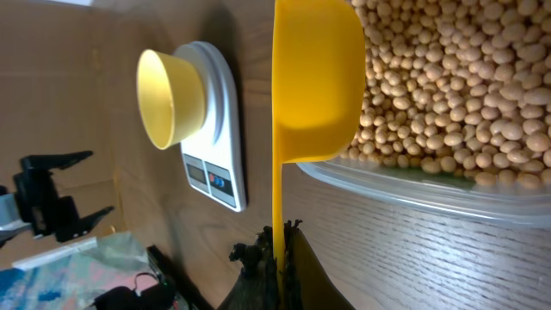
**How much extra distance from the camera does pixel column 19, row 45 have compared with pixel column 69, row 229? Answer in a sentence.**
The camera's distance to pixel column 19, row 45 is greater than its distance to pixel column 69, row 229 by 42.0cm.

**Tell me how far into the scene pixel column 115, row 238 sits, measured from the camera. Answer in a sentence.**
Pixel column 115, row 238 has a depth from the camera of 109.3cm.

**Depth estimate for pixel column 340, row 235, please. Tell me briefly.**
Measured from the camera, pixel column 340, row 235 is 26.2cm away.

**does the camera sit more than 36cm from pixel column 30, row 71
True or false?**
True.

